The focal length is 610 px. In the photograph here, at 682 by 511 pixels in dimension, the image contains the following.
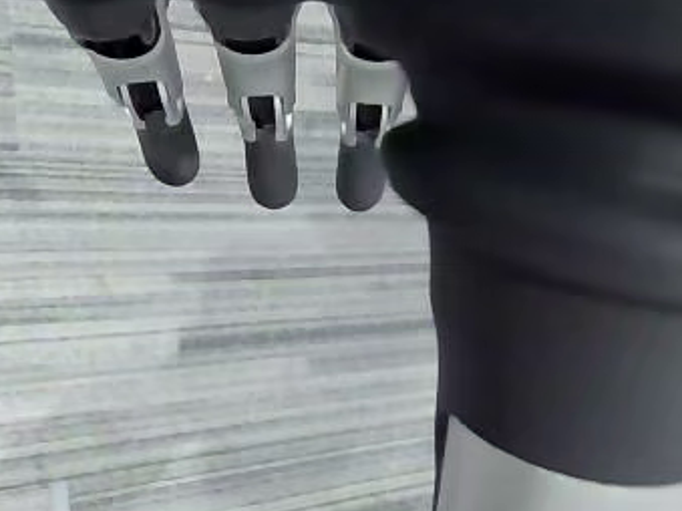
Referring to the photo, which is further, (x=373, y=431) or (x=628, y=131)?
(x=373, y=431)

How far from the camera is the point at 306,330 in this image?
66.5 cm

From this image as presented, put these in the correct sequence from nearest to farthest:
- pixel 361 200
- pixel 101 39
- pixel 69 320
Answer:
pixel 101 39 < pixel 361 200 < pixel 69 320

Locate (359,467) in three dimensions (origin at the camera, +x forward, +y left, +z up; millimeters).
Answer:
(651, -20, -230)

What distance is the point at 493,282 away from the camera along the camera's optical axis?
60 mm

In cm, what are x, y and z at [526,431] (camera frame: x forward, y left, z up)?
(6.3, -2.0, -1.9)

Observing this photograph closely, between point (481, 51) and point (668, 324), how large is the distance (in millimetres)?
29

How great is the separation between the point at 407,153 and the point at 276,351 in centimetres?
60.1

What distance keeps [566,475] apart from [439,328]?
2.2 centimetres

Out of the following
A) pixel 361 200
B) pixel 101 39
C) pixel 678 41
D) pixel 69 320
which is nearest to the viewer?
pixel 678 41

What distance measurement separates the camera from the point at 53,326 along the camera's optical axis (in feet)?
1.925

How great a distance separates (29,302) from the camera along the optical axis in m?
0.585

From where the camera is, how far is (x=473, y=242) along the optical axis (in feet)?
0.195

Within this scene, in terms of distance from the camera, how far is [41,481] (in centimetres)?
55.6

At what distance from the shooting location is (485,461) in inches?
2.70

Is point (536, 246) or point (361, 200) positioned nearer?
point (536, 246)

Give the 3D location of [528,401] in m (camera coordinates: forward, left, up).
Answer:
(0.062, -0.020, -0.015)

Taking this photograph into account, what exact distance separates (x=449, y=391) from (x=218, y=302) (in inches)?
23.02

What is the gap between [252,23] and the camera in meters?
0.124

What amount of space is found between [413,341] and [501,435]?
65.0 centimetres

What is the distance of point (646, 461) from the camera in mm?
58

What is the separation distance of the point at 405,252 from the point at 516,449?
0.667 m

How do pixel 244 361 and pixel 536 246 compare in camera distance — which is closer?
pixel 536 246
